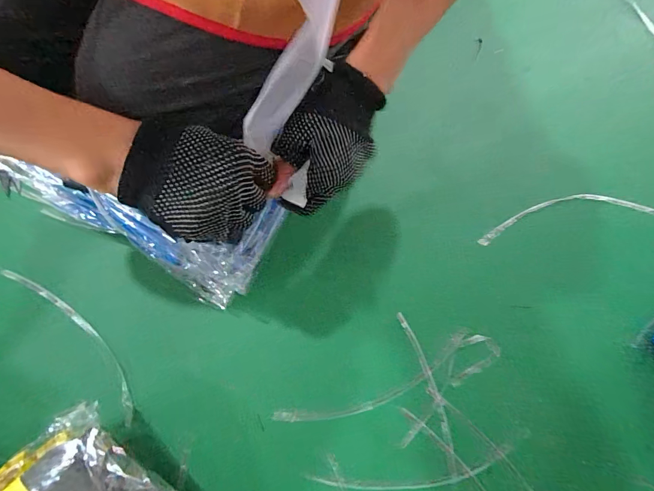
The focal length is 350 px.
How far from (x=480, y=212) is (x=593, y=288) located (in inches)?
8.06

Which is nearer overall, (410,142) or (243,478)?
(243,478)

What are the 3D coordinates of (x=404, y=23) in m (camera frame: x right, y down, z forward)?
(0.057, -0.162, 0.255)

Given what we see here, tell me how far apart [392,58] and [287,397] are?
400 mm

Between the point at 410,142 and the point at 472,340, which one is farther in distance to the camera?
the point at 410,142

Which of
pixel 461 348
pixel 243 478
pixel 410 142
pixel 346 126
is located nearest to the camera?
pixel 346 126

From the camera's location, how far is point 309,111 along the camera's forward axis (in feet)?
0.882

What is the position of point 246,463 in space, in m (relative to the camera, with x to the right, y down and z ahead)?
(-0.099, 0.268, 0.425)

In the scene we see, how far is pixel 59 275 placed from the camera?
47.9 centimetres

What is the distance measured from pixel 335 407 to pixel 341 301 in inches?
5.35

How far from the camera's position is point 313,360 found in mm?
467

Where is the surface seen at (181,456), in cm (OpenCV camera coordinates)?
(-18.2, 26.4, 43.1)

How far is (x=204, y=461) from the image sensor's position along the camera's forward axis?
1.405 ft

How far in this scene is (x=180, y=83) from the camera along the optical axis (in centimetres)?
26.6

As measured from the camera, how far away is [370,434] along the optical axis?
1.432 feet

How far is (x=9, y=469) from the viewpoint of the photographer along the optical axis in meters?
0.353

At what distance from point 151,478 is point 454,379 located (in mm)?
371

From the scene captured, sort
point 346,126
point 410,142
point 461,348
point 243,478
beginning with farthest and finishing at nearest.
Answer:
point 410,142 > point 461,348 > point 243,478 > point 346,126

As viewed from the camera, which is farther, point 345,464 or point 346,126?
point 345,464

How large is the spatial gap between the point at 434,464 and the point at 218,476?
26.6 cm

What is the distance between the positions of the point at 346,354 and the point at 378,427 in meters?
0.097

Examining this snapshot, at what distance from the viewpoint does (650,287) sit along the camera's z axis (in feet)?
1.645

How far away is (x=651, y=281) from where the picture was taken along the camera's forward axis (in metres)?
0.508
